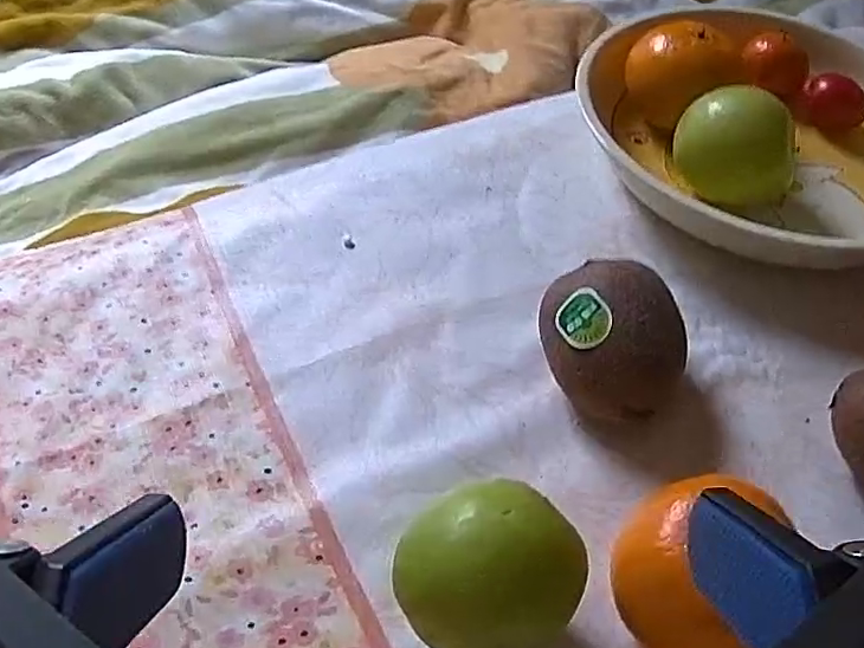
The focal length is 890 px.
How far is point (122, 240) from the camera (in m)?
0.38
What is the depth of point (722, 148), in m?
0.35
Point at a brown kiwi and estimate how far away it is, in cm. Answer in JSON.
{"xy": [613, 334], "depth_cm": 28.9}
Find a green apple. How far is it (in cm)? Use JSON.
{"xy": [488, 569], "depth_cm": 22.4}
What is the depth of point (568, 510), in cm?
28.4
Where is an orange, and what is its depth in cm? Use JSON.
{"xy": [678, 628], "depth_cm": 22.5}
